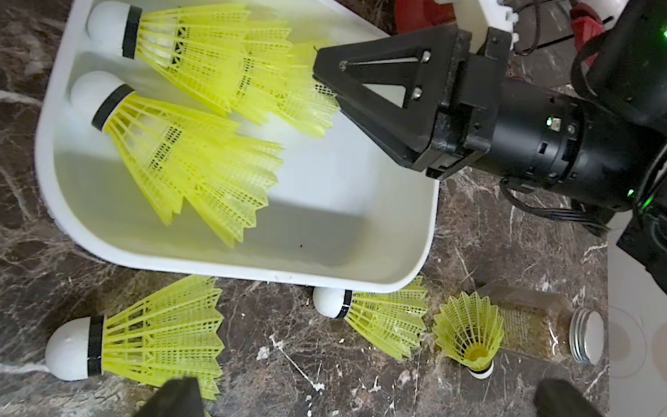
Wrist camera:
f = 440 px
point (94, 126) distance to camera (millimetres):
234
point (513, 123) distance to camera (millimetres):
236
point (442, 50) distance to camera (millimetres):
233
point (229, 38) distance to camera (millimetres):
248
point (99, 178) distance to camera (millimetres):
249
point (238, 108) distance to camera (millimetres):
260
